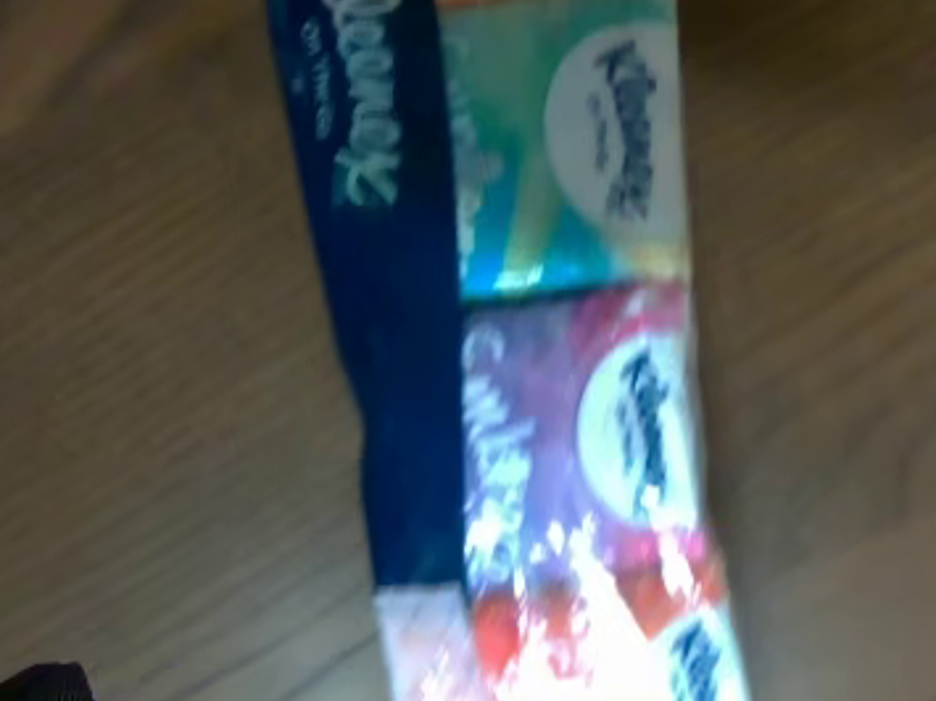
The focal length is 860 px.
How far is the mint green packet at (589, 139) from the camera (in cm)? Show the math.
Actual size ~ 3.9 cm
Edges: (454, 150), (680, 132)
Apparent size = sqrt((680 - 454)**2 + (150 - 132)**2) = 227 px
Distance from the camera = focal length * actual size / apparent size = 860 * 3.9 / 227 = 14.8 cm
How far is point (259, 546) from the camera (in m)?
0.220
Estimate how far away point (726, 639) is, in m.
0.164
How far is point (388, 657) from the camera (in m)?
0.169
